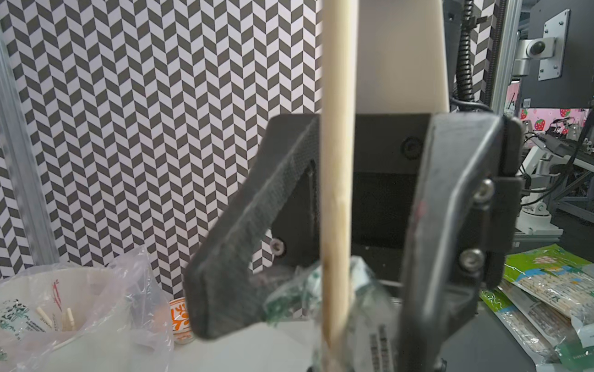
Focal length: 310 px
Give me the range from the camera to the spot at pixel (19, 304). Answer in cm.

Looks like 41.0 cm.

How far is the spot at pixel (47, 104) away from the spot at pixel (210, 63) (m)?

About 0.329 m, straight-line.

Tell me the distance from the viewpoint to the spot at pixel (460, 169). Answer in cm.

It's about 7.7 cm away.

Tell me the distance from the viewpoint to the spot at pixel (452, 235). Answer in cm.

I'd say 6.5 cm.

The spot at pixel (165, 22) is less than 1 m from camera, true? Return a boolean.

True

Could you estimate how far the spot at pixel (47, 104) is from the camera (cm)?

I'd estimate 64.1 cm.

